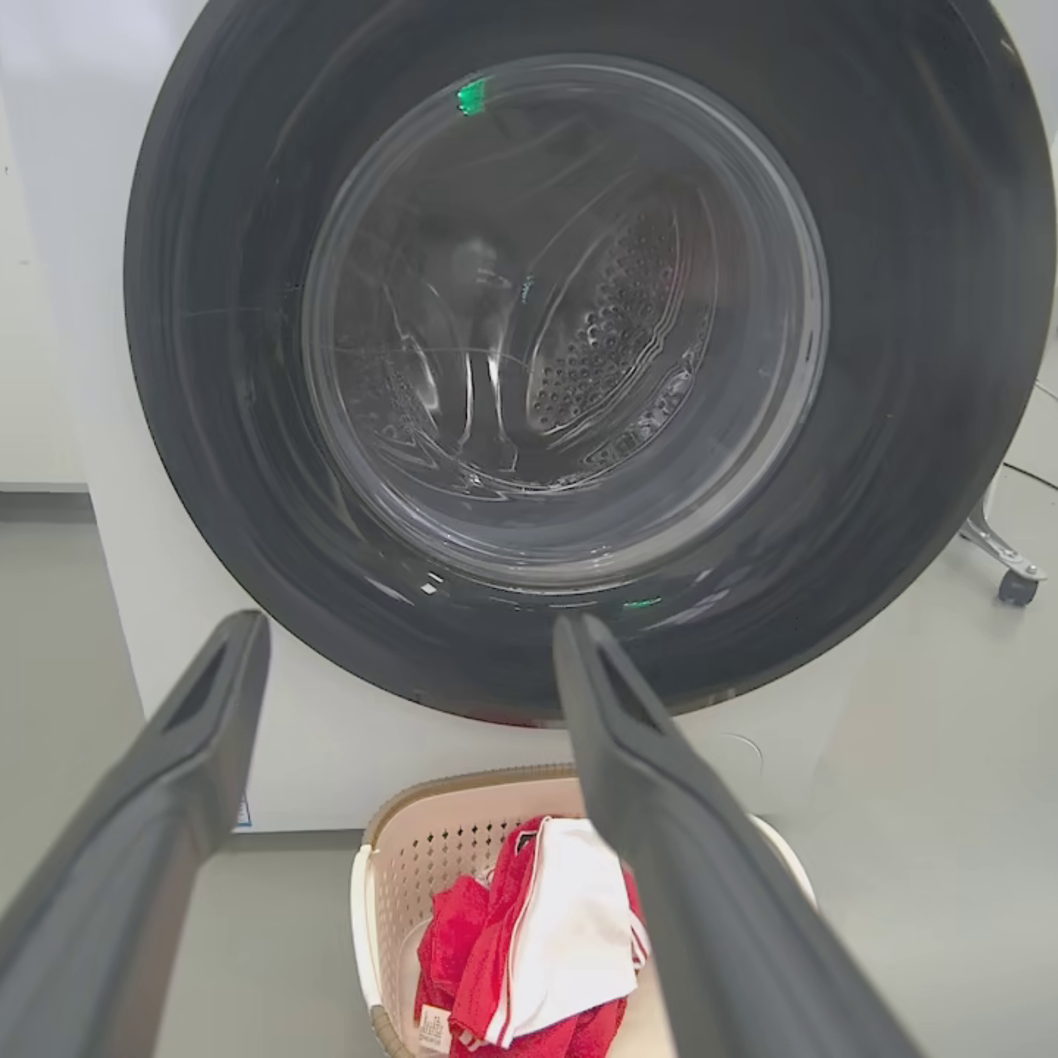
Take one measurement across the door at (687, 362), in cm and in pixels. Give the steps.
Real span: about 45.6 cm
Endpoints: (132, 362), (1039, 362)
Span in pixels = 1039 - 132 = 907 px
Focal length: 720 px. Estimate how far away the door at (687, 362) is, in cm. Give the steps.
Distance from the camera = focal length * real span / span in pixels = 720 * 45.6 / 907 = 36.2 cm
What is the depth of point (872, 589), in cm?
39.8
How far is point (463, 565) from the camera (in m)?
0.490
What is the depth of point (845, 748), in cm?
76.7
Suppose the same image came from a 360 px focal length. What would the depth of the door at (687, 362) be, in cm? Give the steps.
Distance from the camera = focal length * real span / span in pixels = 360 * 45.6 / 907 = 18.1 cm
